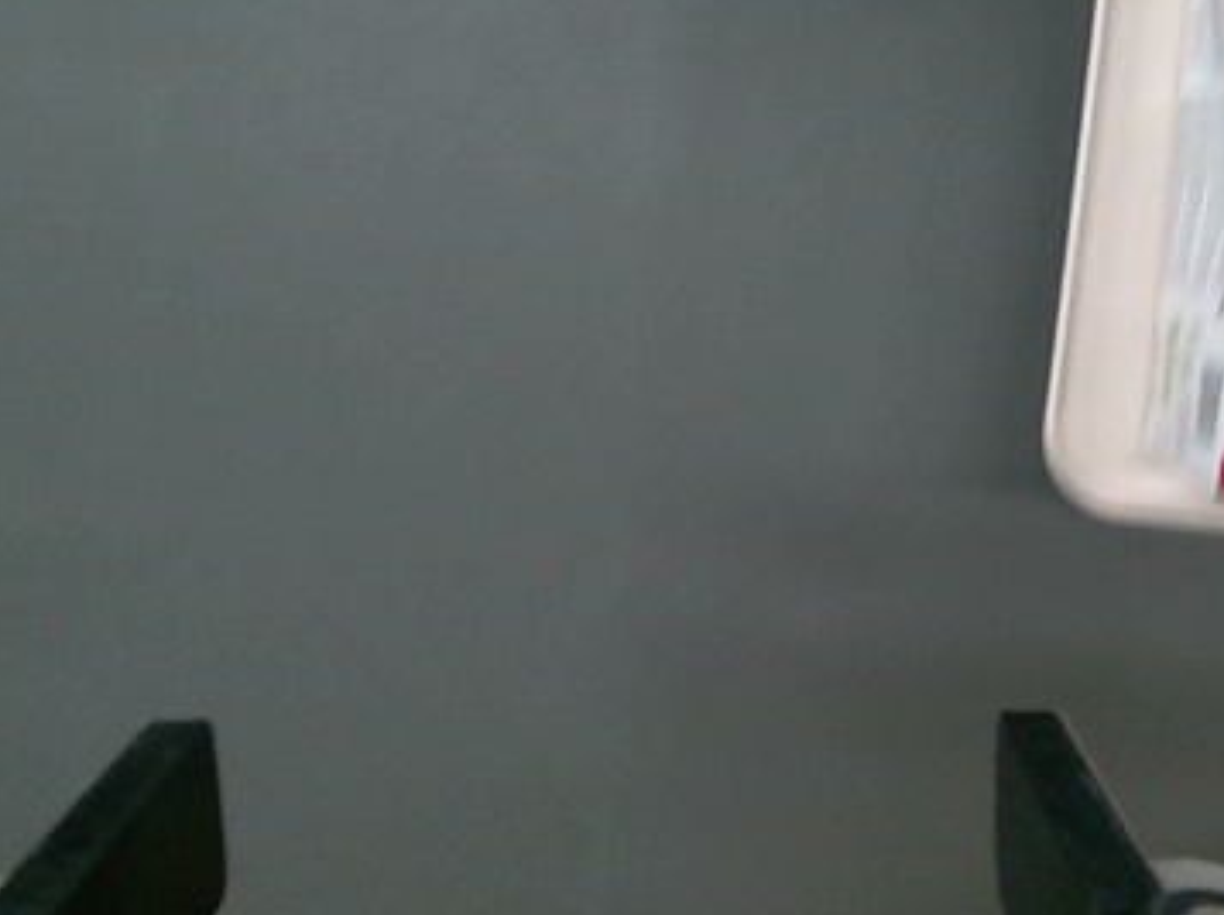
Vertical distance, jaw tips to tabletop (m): 0.379
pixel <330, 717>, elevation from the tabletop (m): 0.000
